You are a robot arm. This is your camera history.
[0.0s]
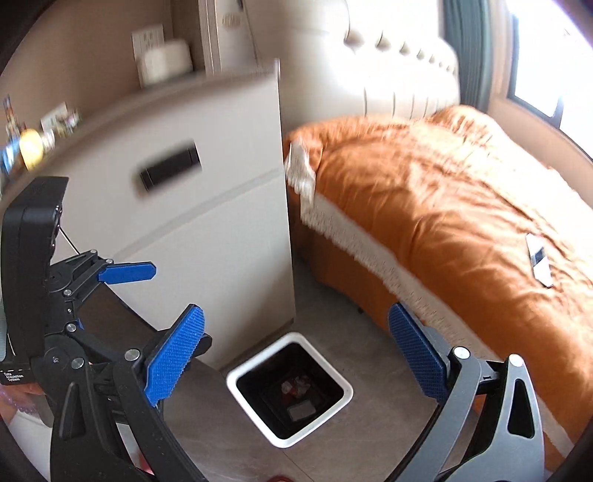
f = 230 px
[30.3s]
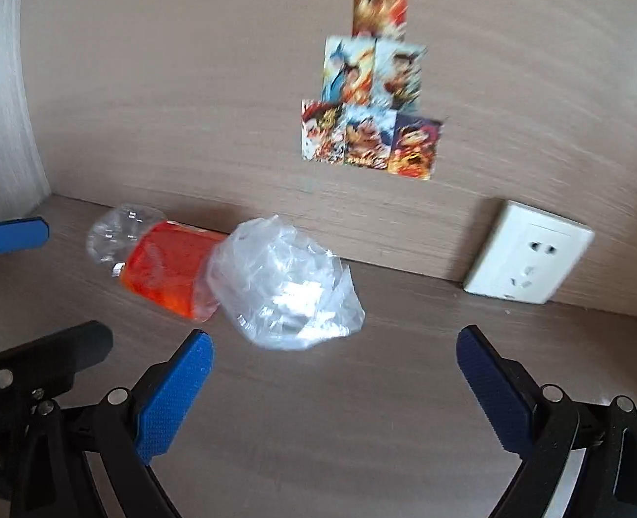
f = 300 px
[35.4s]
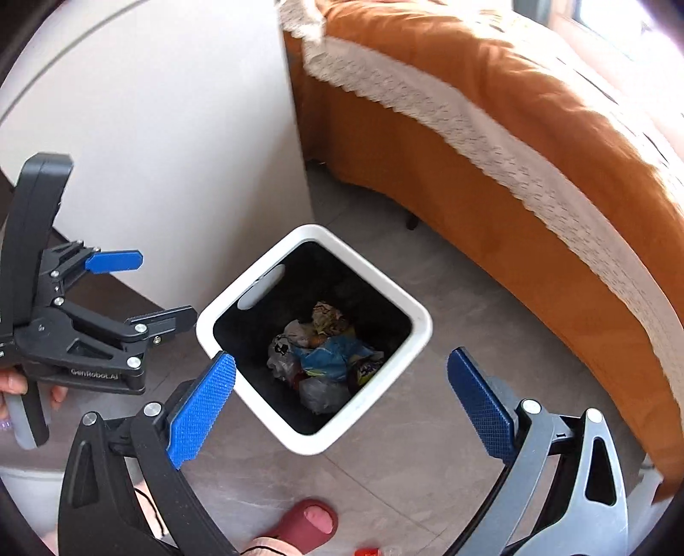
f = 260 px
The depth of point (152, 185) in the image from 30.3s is 24.6 cm.
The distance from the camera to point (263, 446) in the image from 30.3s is 12.1 cm.
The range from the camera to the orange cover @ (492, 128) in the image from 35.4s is 26.5 cm.
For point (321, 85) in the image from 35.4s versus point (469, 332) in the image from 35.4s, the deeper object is point (469, 332) in the image from 35.4s.
